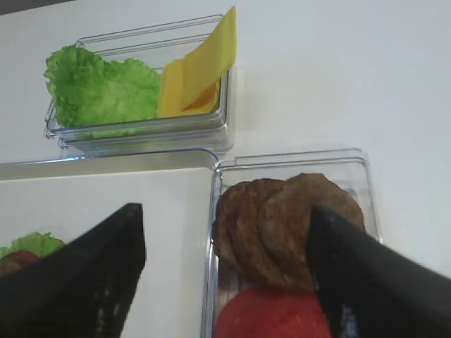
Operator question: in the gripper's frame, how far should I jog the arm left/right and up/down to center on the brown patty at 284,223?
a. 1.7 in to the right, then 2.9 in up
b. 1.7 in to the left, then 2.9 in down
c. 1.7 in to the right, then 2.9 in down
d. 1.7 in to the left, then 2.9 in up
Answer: c.
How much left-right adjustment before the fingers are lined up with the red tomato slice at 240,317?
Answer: 0.4 in to the right
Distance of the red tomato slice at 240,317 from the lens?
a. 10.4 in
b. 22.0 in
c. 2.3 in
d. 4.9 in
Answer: a.
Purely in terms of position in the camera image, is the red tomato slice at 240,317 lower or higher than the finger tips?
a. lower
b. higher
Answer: a.
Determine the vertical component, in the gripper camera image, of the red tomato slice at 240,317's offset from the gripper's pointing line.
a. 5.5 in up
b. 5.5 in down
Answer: b.
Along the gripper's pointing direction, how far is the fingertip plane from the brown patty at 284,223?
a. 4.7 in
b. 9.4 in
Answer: a.
